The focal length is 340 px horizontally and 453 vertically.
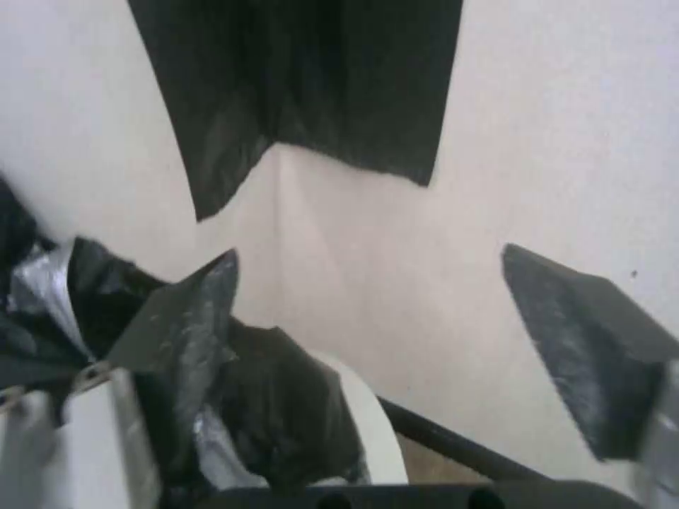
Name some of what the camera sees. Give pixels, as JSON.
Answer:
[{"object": "bag", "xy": [283, 411]}]

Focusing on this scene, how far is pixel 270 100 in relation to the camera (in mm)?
344

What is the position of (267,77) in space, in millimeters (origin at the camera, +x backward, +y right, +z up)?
(-327, -69, 127)

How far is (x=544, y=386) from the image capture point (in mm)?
425

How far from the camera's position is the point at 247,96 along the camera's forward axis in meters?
0.317

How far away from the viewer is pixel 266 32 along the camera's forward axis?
0.303m

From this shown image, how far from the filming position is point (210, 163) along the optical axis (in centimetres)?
30.3

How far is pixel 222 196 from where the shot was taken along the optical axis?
1.068ft

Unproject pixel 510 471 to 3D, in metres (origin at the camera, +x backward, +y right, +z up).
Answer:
(-0.567, 0.288, -0.274)

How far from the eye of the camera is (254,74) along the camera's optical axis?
0.319 meters

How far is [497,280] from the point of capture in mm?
367
